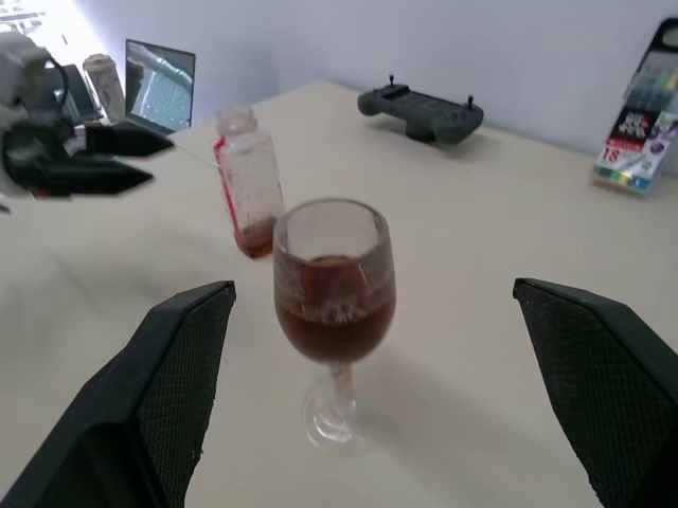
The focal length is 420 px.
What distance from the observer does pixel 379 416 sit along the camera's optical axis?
1.008ft

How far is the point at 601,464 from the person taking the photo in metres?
0.07

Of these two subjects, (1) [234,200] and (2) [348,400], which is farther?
(1) [234,200]

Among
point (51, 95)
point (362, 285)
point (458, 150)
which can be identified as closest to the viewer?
point (362, 285)

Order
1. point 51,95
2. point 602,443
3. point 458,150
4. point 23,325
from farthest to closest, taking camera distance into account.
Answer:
point 458,150 > point 23,325 > point 51,95 > point 602,443

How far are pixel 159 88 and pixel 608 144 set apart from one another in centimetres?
100.3

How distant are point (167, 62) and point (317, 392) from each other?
39.02 inches

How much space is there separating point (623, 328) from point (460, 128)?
566 millimetres

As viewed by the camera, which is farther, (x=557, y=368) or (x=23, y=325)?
(x=23, y=325)

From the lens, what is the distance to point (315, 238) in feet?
0.75

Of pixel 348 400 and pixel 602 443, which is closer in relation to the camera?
pixel 602 443

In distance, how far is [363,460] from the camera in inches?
11.14

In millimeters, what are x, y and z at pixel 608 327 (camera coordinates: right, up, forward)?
(47, -13, 71)

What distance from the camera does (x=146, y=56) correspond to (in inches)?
42.01

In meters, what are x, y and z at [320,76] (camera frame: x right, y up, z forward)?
(-0.029, 0.397, 0.933)

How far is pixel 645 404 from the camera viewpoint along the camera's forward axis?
6.2cm

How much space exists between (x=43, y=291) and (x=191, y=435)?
18.00 inches

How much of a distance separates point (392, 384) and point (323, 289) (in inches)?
6.37

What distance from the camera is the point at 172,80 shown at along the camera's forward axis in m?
1.03

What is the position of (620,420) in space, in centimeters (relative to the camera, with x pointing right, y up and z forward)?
(4.7, -2.7, 6.7)

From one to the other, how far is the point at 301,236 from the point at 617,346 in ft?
0.56

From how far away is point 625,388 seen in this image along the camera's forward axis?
6.6 centimetres

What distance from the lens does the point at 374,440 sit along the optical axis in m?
0.29
